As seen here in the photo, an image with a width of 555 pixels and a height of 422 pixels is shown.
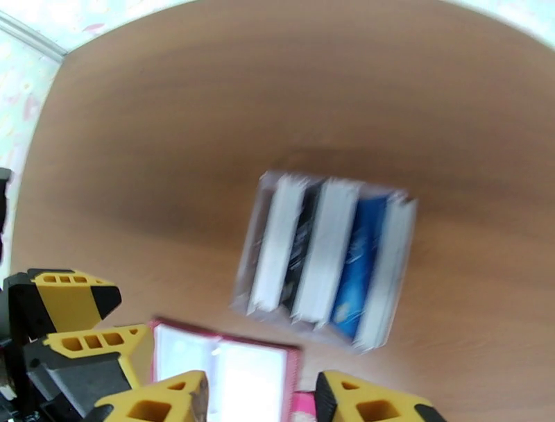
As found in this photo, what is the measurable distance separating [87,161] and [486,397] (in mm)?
553

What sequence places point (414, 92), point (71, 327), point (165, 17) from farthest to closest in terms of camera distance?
1. point (165, 17)
2. point (414, 92)
3. point (71, 327)

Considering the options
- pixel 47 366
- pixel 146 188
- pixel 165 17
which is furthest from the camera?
pixel 165 17

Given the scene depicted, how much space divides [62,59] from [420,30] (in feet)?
2.23

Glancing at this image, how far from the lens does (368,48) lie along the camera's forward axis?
247mm

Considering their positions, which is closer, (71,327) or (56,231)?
(71,327)

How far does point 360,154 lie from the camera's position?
0.790ft

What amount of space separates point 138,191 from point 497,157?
0.38 m

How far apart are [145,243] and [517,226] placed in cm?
37.5

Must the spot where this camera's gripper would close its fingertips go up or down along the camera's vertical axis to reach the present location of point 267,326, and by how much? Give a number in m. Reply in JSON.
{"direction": "down", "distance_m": 0.037}

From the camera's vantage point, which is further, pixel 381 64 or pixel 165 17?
pixel 165 17

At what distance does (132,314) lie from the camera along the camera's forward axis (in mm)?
288

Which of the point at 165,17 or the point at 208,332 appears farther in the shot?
the point at 165,17

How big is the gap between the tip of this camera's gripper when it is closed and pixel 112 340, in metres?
0.09

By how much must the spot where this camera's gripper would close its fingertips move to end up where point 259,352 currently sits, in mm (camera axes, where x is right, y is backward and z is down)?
(-15, -156, 62)

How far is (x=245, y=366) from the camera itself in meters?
0.25

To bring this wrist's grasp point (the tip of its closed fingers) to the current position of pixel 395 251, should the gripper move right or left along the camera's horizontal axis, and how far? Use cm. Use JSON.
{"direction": "right", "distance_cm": 6.8}

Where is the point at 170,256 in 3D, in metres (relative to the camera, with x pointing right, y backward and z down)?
(-0.103, -0.280, 0.028)

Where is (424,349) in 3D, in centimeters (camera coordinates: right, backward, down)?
(13.0, -21.0, 10.5)

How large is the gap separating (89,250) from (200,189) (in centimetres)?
17.9

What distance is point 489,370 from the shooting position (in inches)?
7.38

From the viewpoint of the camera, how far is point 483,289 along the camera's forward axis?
0.20 meters

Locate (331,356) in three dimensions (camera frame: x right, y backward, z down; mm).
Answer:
(50, -231, 110)

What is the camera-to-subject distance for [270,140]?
26.3 cm

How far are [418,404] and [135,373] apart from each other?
4.80 inches

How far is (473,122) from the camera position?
21.4cm

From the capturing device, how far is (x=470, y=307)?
0.20m
